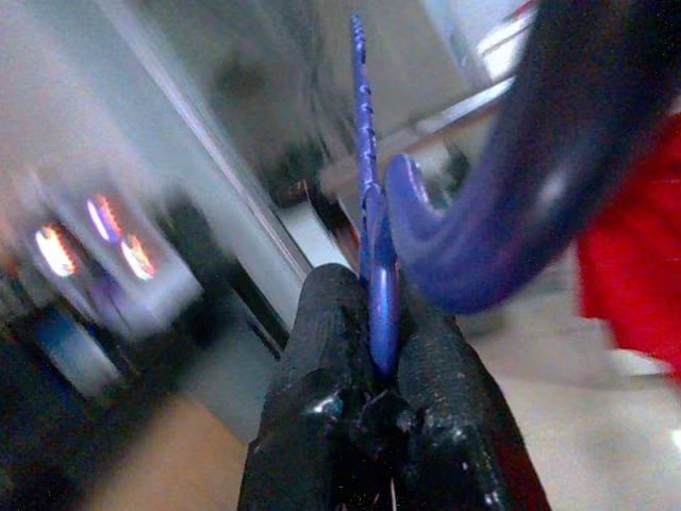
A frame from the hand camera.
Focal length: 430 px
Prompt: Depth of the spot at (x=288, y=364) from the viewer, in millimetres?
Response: 65 millimetres

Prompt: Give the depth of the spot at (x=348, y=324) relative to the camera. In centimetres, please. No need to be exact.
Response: 7 centimetres

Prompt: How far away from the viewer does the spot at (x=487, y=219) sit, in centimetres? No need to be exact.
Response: 5 centimetres

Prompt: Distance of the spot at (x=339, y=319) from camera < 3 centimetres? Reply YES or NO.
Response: NO

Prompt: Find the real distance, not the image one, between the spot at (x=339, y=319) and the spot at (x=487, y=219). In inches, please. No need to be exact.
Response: 1 inch

